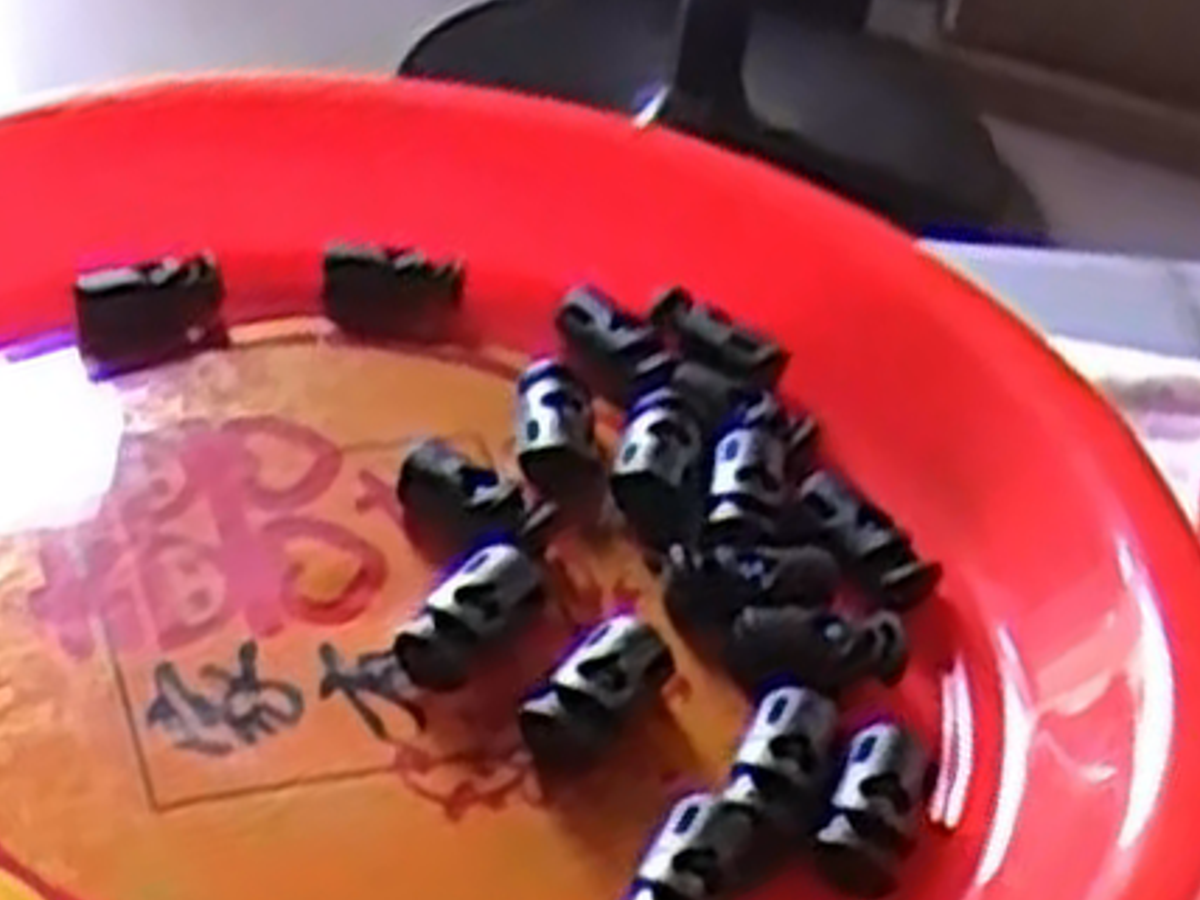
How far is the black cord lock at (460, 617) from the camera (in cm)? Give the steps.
Opposite edges: (407, 679), (532, 554)
Real size ≈ 2.8 cm
Size in the image = √((532 − 407)² + (679 − 554)²) = 177 px
Focal length ≈ 2140 px
Distance from the camera = focal length × real size / size in the image = 2140 × 2.8 / 177 = 33.9 cm
